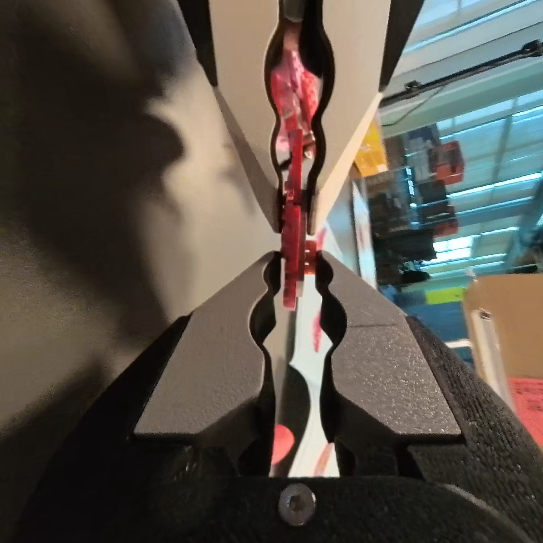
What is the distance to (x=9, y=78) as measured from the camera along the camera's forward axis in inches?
3.96

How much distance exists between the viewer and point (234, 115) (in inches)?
5.07

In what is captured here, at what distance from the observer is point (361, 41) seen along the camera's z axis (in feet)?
0.385

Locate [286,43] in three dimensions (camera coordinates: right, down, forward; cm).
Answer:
(0.9, -11.1, 16.0)

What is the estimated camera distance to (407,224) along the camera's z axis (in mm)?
4690

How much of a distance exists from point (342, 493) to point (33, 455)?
0.083m

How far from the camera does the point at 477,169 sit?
15.511 feet

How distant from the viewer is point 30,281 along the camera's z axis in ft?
0.311

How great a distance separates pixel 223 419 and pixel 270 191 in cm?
9.8

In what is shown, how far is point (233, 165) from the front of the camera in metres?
0.206

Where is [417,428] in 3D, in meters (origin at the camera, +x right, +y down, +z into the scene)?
(0.030, 0.032, 0.061)

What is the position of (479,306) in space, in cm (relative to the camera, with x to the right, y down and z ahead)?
(30.5, 5.1, 43.2)

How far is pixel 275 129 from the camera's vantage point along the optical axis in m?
0.133

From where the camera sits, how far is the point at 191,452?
0.205 feet

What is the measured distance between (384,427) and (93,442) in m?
0.058
